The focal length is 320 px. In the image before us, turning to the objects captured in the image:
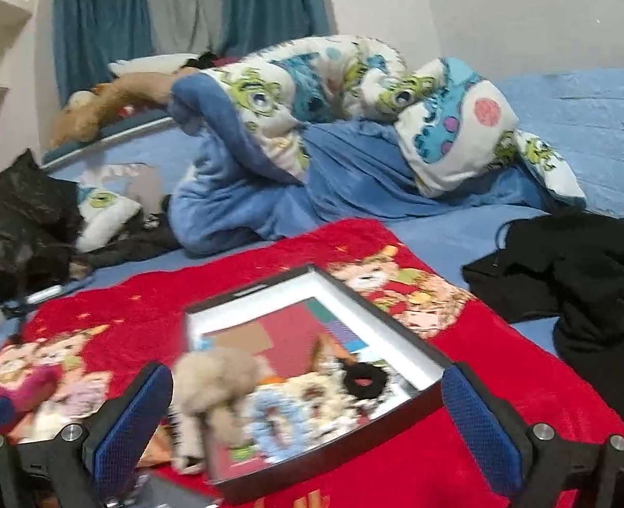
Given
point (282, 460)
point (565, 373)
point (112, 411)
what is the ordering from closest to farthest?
point (112, 411), point (282, 460), point (565, 373)

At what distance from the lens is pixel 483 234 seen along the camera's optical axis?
593 mm

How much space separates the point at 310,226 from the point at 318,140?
279 millimetres

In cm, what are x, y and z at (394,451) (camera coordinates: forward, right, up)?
(20.7, 6.5, -15.1)

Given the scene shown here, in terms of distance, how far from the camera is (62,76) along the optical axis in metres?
1.15

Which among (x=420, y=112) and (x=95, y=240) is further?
(x=95, y=240)

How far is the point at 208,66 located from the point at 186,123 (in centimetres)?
44.6

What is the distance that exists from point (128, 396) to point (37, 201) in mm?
1315

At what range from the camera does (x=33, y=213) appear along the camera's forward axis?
0.84 metres

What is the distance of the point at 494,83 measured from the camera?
2.865ft

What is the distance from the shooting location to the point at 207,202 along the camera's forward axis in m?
0.83

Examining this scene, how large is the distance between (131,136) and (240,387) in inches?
50.98

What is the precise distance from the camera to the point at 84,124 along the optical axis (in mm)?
1005

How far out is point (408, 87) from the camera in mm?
841

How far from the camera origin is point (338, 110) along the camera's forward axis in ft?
3.59

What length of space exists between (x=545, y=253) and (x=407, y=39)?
3.970ft

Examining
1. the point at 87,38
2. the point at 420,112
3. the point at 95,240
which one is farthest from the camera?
the point at 87,38

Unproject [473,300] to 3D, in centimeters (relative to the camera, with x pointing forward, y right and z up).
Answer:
(35.3, 19.7, -5.4)

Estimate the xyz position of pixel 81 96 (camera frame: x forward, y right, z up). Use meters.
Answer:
(1.121, -1.108, 0.785)

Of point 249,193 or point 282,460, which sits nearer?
point 282,460

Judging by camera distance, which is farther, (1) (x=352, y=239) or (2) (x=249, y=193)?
(2) (x=249, y=193)

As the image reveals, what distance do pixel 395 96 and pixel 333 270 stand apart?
2.089 feet

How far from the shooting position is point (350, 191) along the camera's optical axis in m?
0.85
